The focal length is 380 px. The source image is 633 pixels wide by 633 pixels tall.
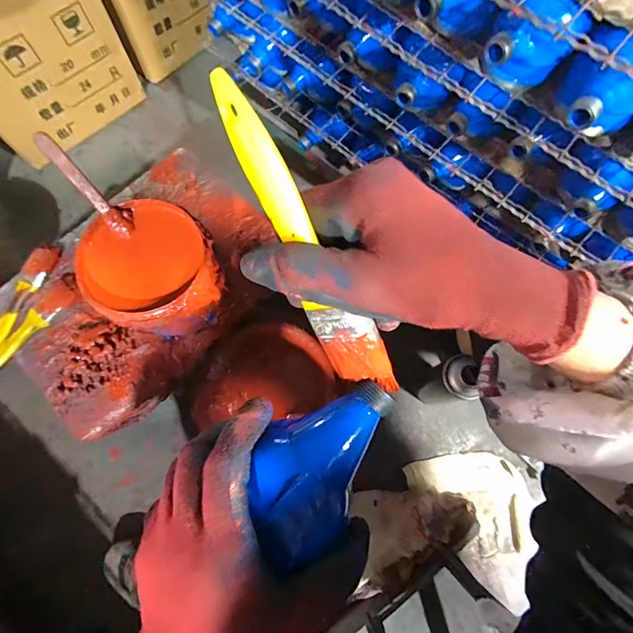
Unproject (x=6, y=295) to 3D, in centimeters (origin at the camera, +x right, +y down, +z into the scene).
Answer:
(-43.5, -3.0, 52.9)

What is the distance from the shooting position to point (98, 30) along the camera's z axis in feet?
2.229

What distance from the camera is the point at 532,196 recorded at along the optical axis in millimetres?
497

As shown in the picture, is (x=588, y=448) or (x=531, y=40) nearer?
(x=588, y=448)

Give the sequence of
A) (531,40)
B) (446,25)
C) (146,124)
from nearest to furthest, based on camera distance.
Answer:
1. (531,40)
2. (446,25)
3. (146,124)

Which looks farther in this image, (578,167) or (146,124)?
(146,124)

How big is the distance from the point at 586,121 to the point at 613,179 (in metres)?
0.118

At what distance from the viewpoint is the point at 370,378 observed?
21.8cm

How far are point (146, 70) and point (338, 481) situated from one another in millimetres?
965

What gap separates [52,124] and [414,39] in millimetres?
703

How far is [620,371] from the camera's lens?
18.2cm

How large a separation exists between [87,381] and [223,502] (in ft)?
1.341

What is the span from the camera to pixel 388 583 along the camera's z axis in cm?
55.8

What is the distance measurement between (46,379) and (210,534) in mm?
450

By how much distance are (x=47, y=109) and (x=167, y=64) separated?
0.275m

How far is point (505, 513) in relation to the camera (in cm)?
61.3

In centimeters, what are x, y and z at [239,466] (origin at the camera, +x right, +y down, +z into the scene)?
(-3.7, 7.3, 18.4)

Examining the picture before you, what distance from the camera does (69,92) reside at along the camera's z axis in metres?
0.720

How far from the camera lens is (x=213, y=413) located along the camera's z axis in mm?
612

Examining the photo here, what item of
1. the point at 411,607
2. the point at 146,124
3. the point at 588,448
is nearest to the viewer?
the point at 588,448

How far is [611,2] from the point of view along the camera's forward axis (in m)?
0.316

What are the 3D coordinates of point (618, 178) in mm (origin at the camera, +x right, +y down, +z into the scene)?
(329, -151, 410)

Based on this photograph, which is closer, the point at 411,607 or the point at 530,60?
the point at 530,60
